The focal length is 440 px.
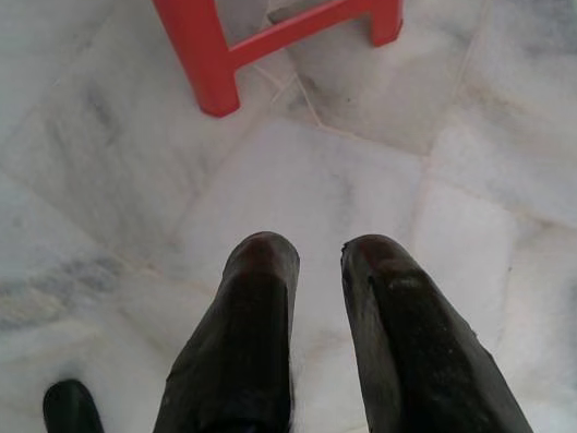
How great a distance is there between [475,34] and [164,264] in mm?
598

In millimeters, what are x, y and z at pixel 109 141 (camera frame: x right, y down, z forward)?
(-282, -118, 708)

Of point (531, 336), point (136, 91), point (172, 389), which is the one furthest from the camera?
point (136, 91)

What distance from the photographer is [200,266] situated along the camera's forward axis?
664 mm

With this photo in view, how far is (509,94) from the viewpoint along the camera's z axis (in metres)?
0.667

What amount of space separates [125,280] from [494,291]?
1.791 feet

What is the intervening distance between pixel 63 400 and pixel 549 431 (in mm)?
688

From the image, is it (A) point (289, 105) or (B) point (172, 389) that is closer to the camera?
(B) point (172, 389)

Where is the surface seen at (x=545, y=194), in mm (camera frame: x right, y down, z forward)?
(383, -32, 643)

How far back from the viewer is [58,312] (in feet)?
2.213

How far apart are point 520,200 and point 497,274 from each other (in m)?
0.116

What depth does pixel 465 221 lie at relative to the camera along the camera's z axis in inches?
25.42

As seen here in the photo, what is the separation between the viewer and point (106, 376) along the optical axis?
2.146 ft

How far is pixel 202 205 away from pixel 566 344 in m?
0.569

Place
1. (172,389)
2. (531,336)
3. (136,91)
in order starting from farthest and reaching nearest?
(136,91) → (531,336) → (172,389)

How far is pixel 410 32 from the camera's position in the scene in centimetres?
69.2

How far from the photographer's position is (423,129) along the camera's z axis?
0.669 m

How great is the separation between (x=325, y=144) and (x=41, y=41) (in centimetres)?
51.5

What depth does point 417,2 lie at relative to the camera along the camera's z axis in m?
0.698

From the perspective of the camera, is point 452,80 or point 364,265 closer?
point 364,265

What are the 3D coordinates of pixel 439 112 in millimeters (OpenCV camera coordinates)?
(230, -158, 671)

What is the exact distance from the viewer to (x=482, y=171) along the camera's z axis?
654 mm
